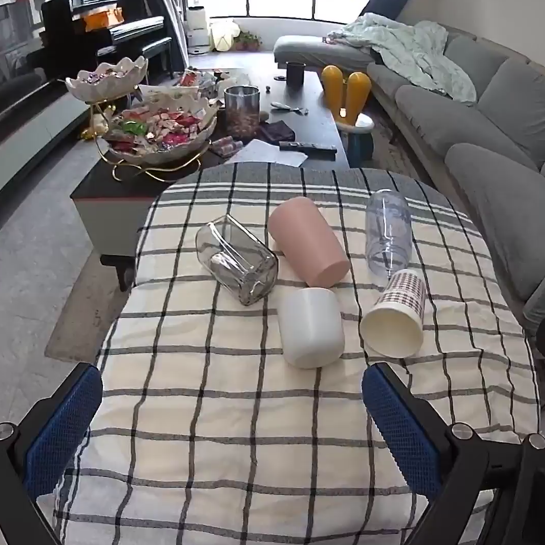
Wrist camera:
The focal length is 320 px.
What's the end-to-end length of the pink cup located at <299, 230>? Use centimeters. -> 12.0 cm.
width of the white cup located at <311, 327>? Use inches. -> 2.5 in.
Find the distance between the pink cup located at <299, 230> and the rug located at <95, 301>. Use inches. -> 33.2 in.
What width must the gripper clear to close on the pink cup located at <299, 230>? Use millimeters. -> 68 mm.
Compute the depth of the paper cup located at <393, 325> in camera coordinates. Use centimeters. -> 30.0 cm.
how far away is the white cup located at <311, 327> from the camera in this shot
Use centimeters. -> 29.7 cm.
